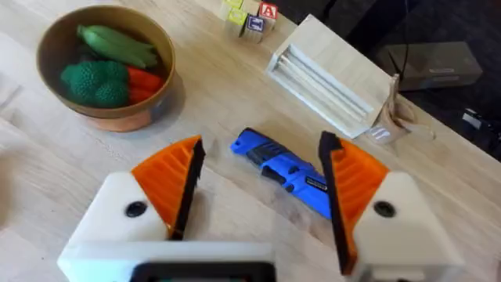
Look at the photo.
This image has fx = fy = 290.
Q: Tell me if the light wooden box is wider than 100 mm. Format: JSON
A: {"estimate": true}
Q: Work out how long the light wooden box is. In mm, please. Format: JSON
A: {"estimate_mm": 200}
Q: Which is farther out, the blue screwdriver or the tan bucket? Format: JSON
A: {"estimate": "blue screwdriver"}
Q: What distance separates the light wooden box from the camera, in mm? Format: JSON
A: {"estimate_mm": 482}
